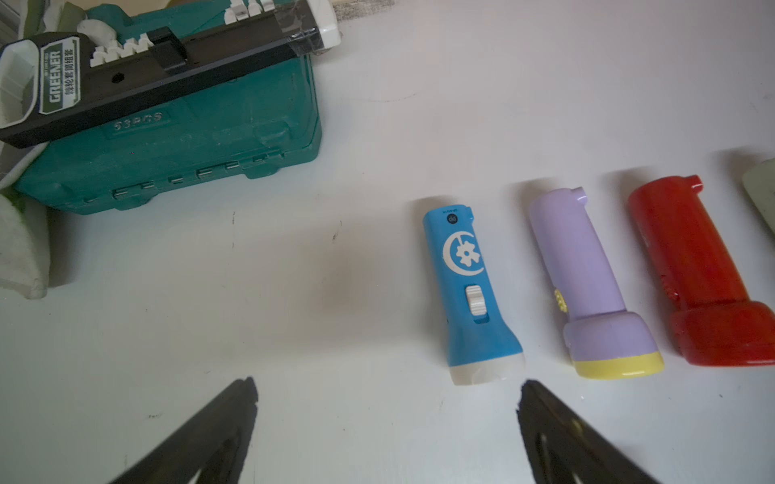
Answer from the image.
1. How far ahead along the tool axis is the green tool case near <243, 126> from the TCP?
16.4 cm
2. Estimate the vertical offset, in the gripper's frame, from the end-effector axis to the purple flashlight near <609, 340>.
3.5 cm down
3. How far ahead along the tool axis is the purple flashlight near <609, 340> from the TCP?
5.8 cm
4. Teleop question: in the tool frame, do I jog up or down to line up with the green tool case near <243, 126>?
Up
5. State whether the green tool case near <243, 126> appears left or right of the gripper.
Left
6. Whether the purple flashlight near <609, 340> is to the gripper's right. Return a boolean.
True
